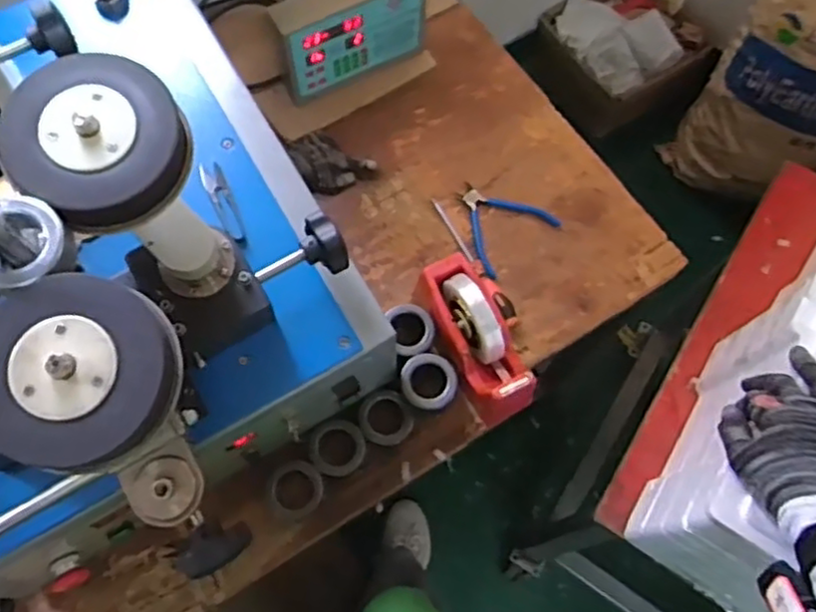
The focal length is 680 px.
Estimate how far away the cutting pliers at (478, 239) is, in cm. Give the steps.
Opposite edges: (483, 272), (555, 216)
Real size across the line of sight ≈ 13.2 cm
Size in pixels = sqrt((555 - 483)^2 + (272 - 216)^2) = 91 px
Distance from the camera = focal length * real size / size in pixels = 680 * 13.2 / 91 = 98.6 cm
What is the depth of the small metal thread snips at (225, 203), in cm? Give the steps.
Opposite edges: (207, 164), (243, 244)
Real size across the line of sight ≈ 9.6 cm
Size in pixels = sqrt((243 - 207)^2 + (244 - 164)^2) = 88 px
Distance from the camera = focal length * real size / size in pixels = 680 * 9.6 / 88 = 74.2 cm
